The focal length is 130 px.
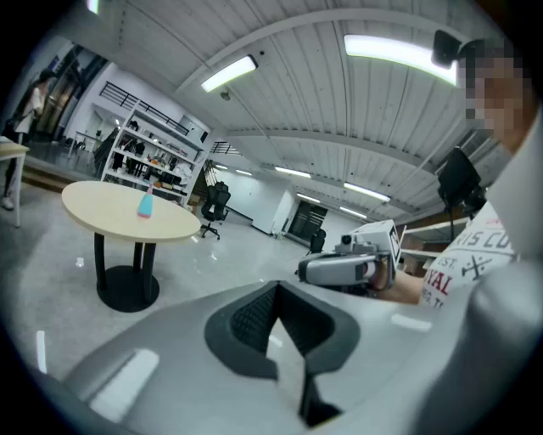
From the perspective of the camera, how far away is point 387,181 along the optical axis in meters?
2.438

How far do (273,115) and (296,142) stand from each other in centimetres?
87.7

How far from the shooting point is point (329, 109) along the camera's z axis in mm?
1517

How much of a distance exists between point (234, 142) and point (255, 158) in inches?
44.21

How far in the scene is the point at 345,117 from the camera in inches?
60.13

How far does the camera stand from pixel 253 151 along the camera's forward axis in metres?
4.286

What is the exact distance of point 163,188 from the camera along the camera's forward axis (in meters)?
2.208

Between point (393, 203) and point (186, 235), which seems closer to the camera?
point (186, 235)

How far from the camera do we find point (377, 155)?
5.554ft

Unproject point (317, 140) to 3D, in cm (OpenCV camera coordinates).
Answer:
(82.0, -146.5, 215.7)

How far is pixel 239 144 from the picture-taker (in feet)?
13.002

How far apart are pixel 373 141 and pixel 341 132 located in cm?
58.5

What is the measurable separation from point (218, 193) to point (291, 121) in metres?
2.049

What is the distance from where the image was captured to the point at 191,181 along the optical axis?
9.222 feet

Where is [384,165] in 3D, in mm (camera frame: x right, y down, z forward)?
(2250, -1071, 2031)

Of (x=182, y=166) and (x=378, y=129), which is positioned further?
(x=182, y=166)

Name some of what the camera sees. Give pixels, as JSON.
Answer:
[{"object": "bottle", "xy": [146, 204]}, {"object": "printed shirt", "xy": [463, 259]}, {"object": "ceiling lights", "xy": [400, 53]}]

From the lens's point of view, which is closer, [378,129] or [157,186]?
[378,129]
